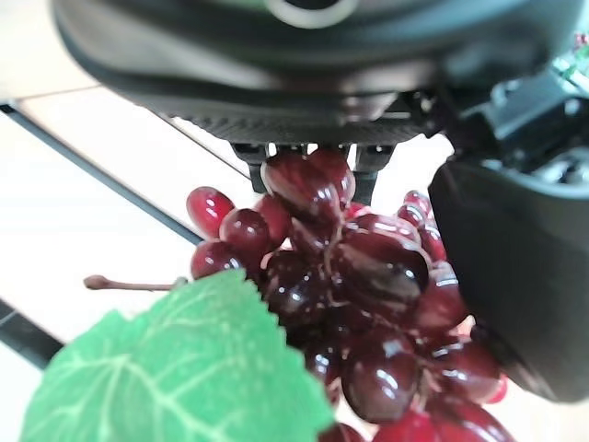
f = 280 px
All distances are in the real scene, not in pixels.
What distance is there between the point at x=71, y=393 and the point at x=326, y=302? The actual distance between the point at x=71, y=393 and the point at x=326, y=302 is close to 6.6 cm.
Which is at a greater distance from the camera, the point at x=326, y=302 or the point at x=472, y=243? When the point at x=326, y=302 and the point at x=472, y=243 are compared by camera distance, the farther is the point at x=326, y=302.
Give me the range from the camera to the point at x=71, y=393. Looking through the camera, the point at x=71, y=393 is about 6.3 cm away.
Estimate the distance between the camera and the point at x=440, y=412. The point at x=440, y=412 is at a depth of 7.0 cm.
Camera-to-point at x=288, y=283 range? The camera sees the point at x=288, y=283 at a depth of 8.5 cm.
